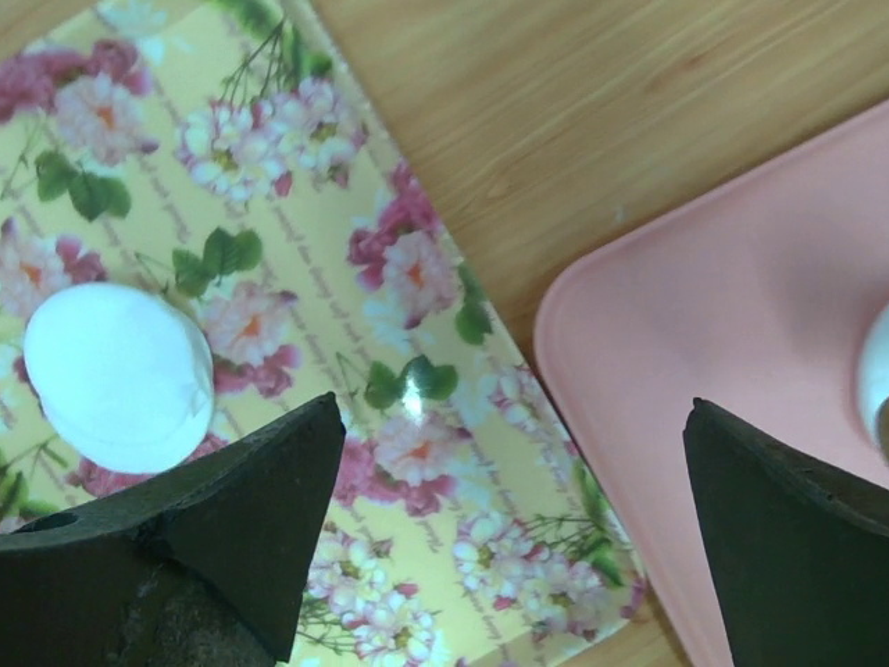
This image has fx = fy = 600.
1. If one arm comes in from the left edge of the photo and another from the right, which arm is farther from the dough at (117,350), right or left?
Right
2. A vertical line starts at the photo's centre and slides sideways. To cross the dough before reaching a side edge, which way should it slide, left or right?
Left
